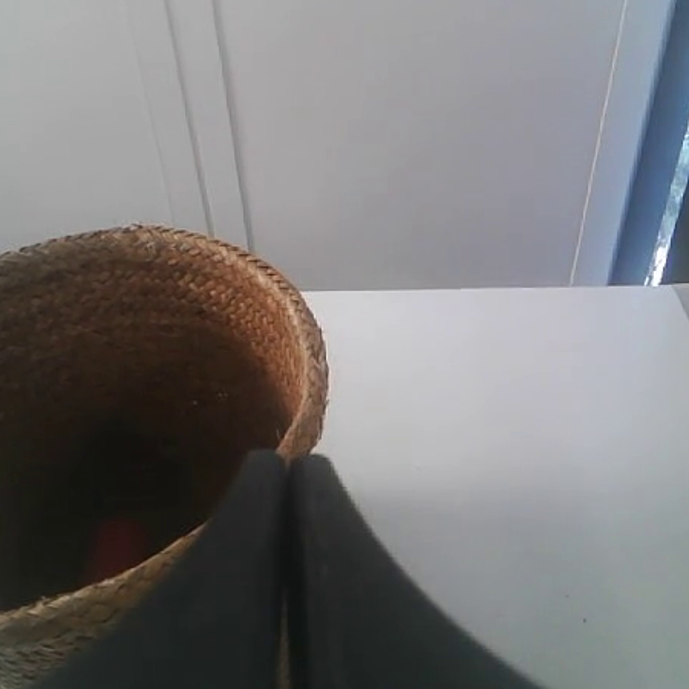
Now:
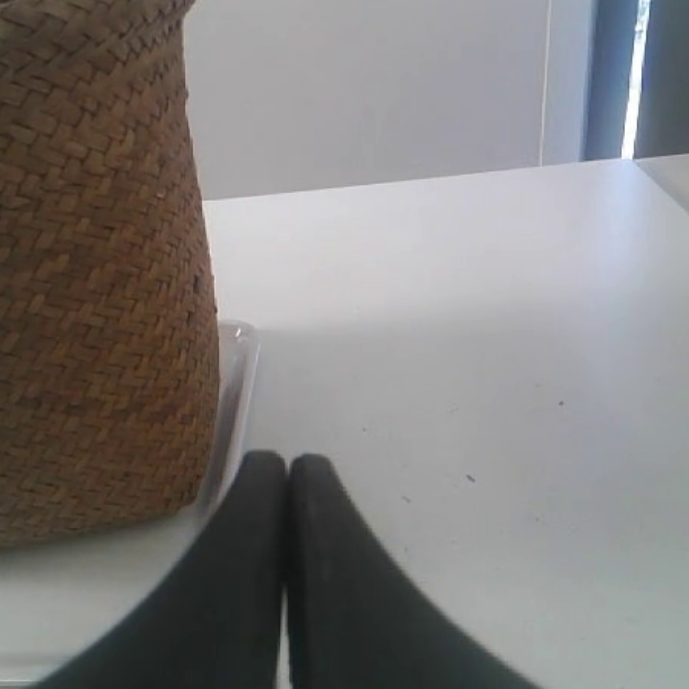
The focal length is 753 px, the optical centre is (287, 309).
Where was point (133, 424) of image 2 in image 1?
hidden
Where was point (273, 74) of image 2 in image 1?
[333, 107]
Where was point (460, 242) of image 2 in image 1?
[508, 391]
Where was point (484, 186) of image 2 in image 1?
[534, 308]
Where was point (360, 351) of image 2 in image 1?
[418, 529]
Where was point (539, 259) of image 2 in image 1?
[579, 427]
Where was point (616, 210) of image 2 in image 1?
[653, 366]
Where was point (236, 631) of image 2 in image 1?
on the gripper
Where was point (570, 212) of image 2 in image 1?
[611, 361]
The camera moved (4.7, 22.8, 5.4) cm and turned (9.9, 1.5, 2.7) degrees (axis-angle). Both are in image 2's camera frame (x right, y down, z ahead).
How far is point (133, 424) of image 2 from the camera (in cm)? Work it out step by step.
In image 1: hidden, so can't triangulate
Depth ≈ 32.5 cm
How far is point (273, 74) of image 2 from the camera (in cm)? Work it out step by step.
In image 1: (333, 107)
Lens distortion: small
Corrected for the turn = (333, 107) rotated by (-9.9, -1.5, -2.7) degrees = (306, 240)
Parallax in y = 240 - 74 = 166 px
Pixels from centre = 240 - 309 = -69 px
Depth = (focal length * move down - pixels from centre * move ahead) / parallax = (753 * 22.8 - (-69) * 5.4) / 166 = (17168.4 - (-372.6)) / 166 = 17541 / 166 = 105.7 cm
